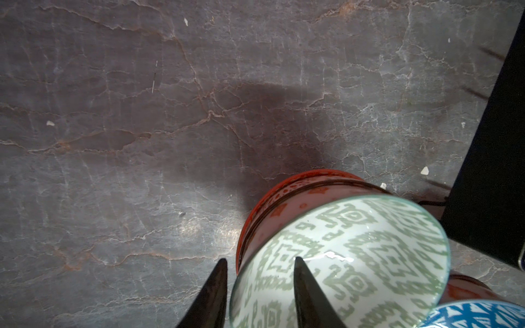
does the tool need to go right to center on the blue bowl near (463, 316)
Write 1 for yes and 0 for no.
Answer: 1
How far must the jaws travel forward to reach the level of the grey-green patterned bowl near (370, 244)? No need to be exact. Use a full sentence.
Answer: Projected onto the approach axis, the distance from the fingertips to the grey-green patterned bowl near (370, 244) comes to 27 mm.
Looking through the gripper camera, what's the vertical distance between the gripper's aim line and the blue bowl near (463, 316)? No need to be exact. Use a full sentence.
Answer: From the hand camera's perspective, the blue bowl near (463, 316) is offset from the gripper centerline by 48 mm down.
The blue bowl near (463, 316) — depth? No need to be exact. Use a full sentence.
Answer: Judging by eye, the blue bowl near (463, 316) is 119 mm from the camera.
side-to-side offset of the grey-green patterned bowl near (370, 244) from fingertips
No need to be exact. Use a full sentence.
Answer: In the left-right direction, the grey-green patterned bowl near (370, 244) is displaced from the claw by 76 mm to the right.
